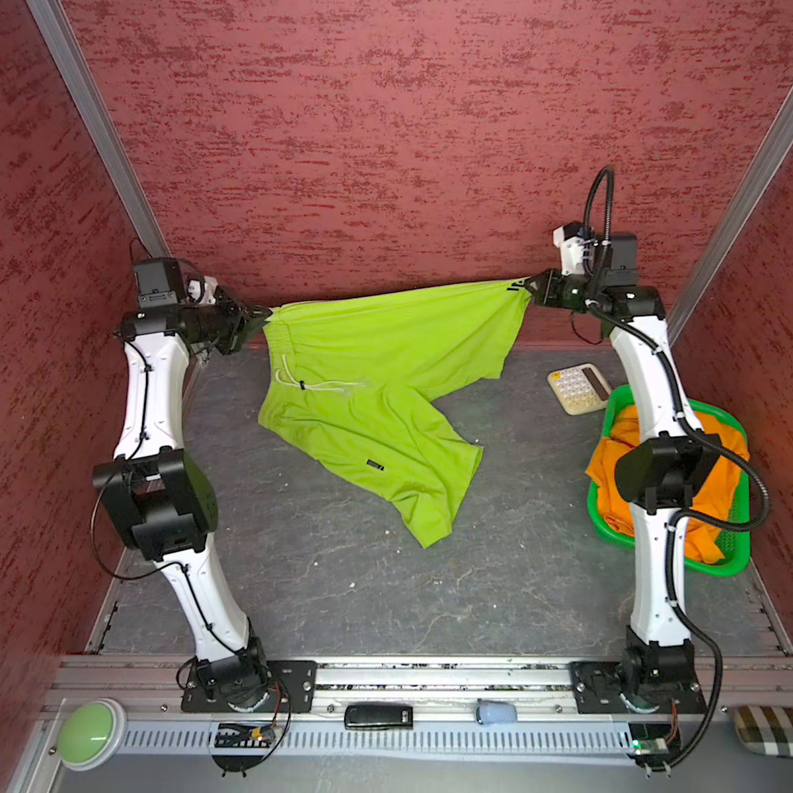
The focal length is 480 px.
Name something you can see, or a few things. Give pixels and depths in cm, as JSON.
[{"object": "cream desk calculator", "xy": [580, 389], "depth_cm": 113.9}]
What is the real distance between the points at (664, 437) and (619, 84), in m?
0.62
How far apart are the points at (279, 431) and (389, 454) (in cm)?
25.0
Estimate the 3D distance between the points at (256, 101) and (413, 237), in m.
0.38
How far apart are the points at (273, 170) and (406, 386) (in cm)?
50.1
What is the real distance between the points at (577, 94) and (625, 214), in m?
0.28
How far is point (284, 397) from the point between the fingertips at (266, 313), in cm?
22.7
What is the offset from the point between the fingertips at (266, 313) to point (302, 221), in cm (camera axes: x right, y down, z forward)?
3.5, -21.5, 13.1
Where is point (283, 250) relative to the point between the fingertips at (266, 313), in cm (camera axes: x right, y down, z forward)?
-2.0, -17.1, 18.9
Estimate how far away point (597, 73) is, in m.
0.80
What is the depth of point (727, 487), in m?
0.91
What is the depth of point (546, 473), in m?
1.02
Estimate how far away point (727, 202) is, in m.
0.98
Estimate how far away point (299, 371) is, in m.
1.00
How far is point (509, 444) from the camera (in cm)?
106.8
